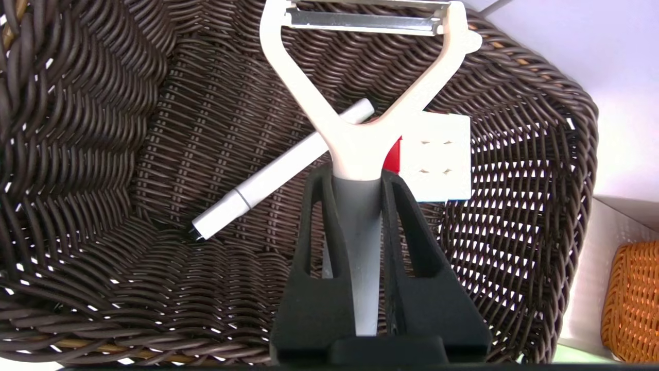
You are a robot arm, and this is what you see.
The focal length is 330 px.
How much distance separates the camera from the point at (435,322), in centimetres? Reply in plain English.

The point at (435,322) sits 9.2 cm from the camera.

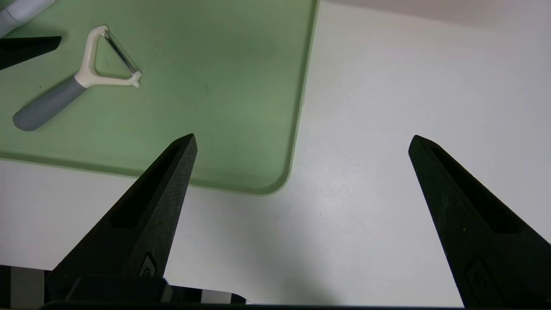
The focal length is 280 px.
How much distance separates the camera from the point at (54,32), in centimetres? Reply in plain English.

The point at (54,32) sits 29.8 cm from the camera.

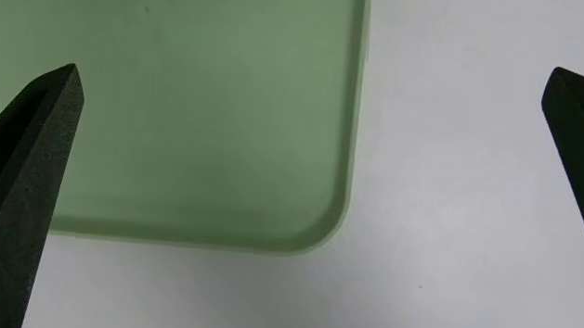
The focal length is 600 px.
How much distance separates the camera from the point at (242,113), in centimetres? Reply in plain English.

The point at (242,113) sits 32.6 cm from the camera.

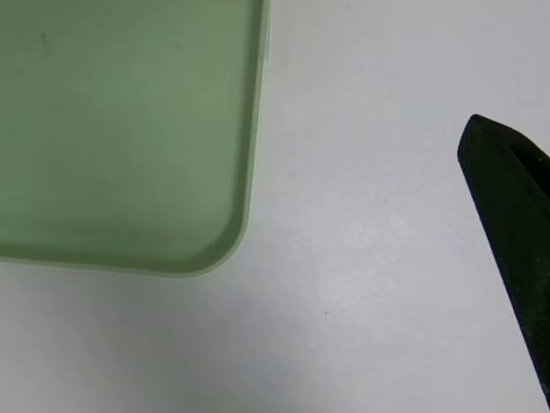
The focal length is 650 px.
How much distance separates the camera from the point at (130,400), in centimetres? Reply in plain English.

The point at (130,400) sits 35.6 cm from the camera.

